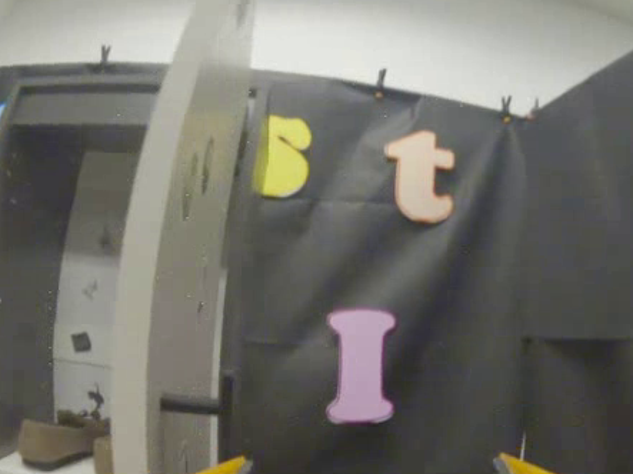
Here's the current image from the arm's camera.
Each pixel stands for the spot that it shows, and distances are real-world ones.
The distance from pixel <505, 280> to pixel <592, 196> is 13.0 inches.
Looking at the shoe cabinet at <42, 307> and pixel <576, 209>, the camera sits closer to the shoe cabinet at <42, 307>.
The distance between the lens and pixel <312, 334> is 41.2 inches.
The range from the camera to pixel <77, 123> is 24.1 inches.
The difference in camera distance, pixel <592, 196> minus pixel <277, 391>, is -7.0 inches.
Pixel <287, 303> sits 41.5 inches from the camera.
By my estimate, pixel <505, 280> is 41.1 inches from the camera.
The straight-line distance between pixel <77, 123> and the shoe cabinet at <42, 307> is 14.9 inches.
